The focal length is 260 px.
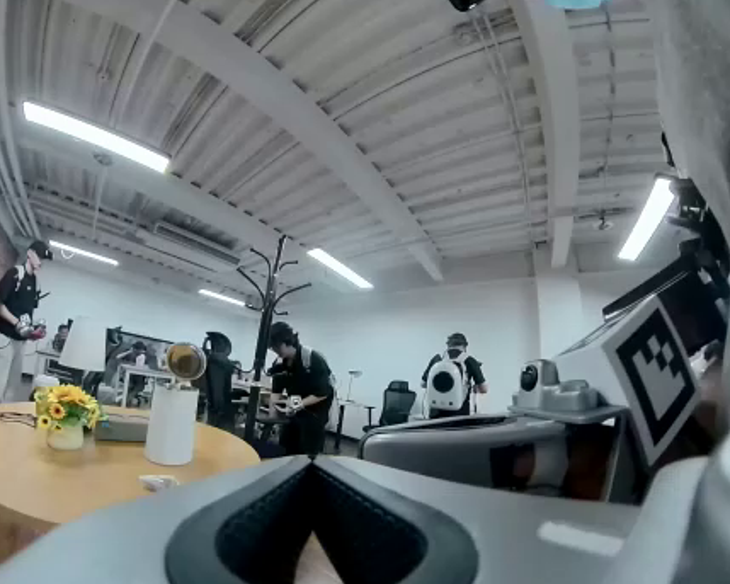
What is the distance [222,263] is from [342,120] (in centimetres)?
277.7

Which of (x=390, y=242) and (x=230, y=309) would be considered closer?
(x=390, y=242)

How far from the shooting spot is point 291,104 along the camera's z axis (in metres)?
1.590

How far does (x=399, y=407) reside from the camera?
3436 mm

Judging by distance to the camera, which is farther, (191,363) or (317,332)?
(317,332)

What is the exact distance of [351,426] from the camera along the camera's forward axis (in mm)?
3691

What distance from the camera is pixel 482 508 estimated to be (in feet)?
0.173

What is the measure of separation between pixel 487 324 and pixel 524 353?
2.033ft

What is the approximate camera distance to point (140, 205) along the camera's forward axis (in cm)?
264.6

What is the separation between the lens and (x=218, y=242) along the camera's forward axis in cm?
362.6

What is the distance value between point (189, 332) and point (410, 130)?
4.904 metres

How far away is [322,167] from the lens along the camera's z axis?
7.931 feet

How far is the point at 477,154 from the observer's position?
2.154 metres

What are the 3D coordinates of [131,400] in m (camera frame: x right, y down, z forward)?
(-3.995, 1.822, 3.044)

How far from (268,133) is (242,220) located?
1.279 m

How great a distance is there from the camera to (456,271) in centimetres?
391.7

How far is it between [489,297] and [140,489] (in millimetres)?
3979

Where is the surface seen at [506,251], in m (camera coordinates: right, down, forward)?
(1.983, -0.598, 3.580)

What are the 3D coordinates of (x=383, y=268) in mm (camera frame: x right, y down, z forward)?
(315, -399, 4400)

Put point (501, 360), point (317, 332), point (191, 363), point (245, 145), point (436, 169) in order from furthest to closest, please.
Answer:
1. point (317, 332)
2. point (501, 360)
3. point (436, 169)
4. point (245, 145)
5. point (191, 363)

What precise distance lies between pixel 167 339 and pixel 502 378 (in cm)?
575.1

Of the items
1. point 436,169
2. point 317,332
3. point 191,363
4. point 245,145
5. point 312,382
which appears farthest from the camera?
point 317,332

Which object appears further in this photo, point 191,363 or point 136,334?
point 136,334
